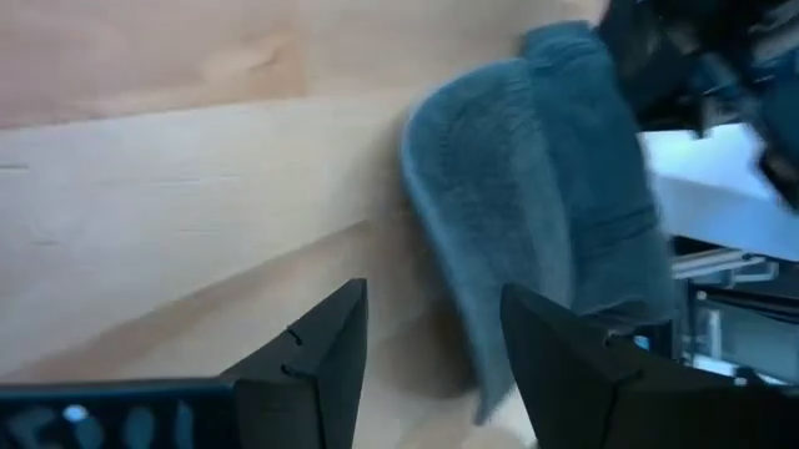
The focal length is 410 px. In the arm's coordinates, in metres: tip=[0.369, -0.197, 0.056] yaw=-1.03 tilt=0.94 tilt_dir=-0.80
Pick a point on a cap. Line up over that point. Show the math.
Cap: at (537, 213)
Spot straight below the gripper: (330, 273)
Error right in the image ≈ 0.093 m
Error up in the image ≈ 0.014 m
Image right, in the arm's axes = (cos(yaw), sin(yaw)) = (cos(-1.03), sin(-1.03)) = (0.515, -0.857)
Image up, in the arm's axes = (-sin(yaw), cos(yaw)) = (0.857, 0.515)
Move = error right * image right + error up * image up = 0.093 * (0.515, -0.857) + 0.014 * (0.857, 0.515) = (0.060, -0.072) m
New position = tip + move = (0.369, -0.197) + (0.060, -0.072) = (0.429, -0.269) m
Length of the move = sqrt(0.060^2 + (-0.072)^2) = 0.094 m
Lined up before moving (within 0.02 m)? 0.094 >= 0.02, so no
